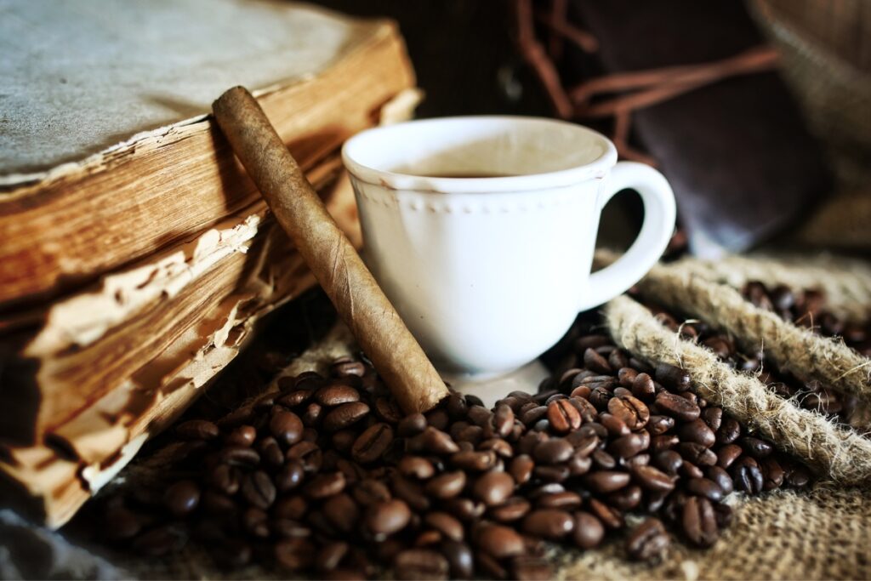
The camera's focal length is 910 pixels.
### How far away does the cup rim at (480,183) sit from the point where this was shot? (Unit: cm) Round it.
22 cm.

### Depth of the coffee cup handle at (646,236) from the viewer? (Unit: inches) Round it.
10 in.

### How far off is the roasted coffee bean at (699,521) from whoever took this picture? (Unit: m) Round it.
0.21 m.

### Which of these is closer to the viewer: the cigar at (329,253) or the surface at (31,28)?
The cigar at (329,253).

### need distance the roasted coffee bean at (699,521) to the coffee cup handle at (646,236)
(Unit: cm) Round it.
9 cm.

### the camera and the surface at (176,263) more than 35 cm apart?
No.

